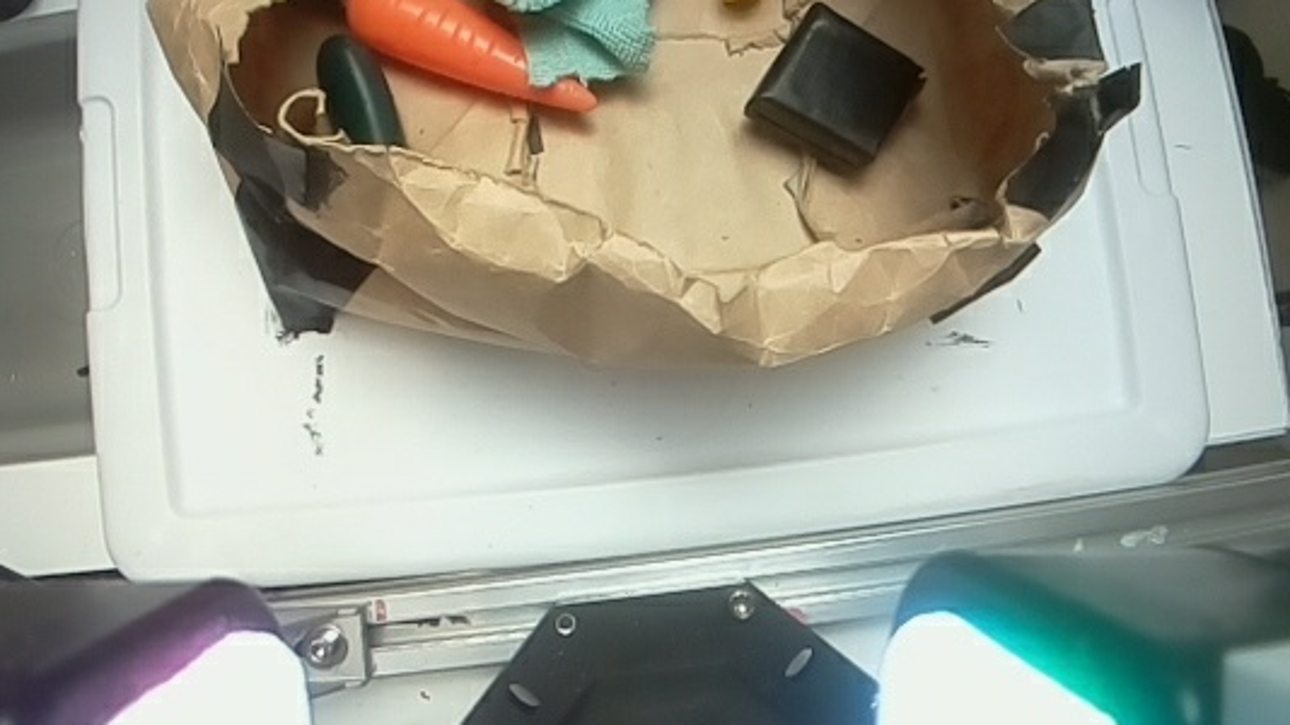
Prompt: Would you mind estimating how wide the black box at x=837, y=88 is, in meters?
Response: Best guess: 0.049 m.

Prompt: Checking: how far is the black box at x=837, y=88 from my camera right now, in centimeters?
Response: About 27.7 cm.

